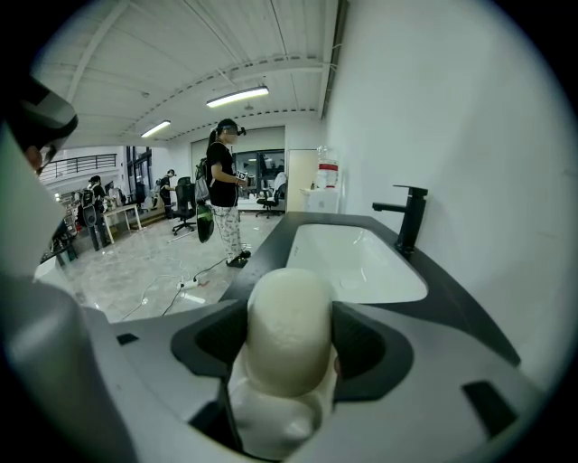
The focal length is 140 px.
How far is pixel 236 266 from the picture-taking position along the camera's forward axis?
1.43 meters

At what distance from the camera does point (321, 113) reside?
257.6 centimetres

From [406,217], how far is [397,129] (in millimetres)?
378

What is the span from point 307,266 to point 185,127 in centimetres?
513.7

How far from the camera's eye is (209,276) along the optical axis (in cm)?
128.0

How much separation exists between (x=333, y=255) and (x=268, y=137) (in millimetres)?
3949

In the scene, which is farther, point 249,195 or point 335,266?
point 249,195

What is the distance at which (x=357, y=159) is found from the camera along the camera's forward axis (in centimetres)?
87.0

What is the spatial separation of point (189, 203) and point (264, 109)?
2.86 metres

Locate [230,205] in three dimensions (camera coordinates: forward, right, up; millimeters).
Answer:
(1185, -552, 248)

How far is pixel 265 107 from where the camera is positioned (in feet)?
8.42

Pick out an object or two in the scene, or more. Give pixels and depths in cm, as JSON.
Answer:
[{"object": "black tap", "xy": [406, 217], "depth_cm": 30.8}, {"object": "sink", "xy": [351, 257], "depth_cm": 49.4}]

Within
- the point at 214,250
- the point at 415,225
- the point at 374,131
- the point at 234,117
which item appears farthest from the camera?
the point at 234,117

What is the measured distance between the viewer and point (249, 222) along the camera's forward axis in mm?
3082

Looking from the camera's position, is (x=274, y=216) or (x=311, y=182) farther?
(x=274, y=216)

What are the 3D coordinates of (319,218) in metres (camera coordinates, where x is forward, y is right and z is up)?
(0.630, 0.136, 0.067)

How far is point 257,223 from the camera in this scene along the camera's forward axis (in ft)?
9.74

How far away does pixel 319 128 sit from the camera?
2886mm
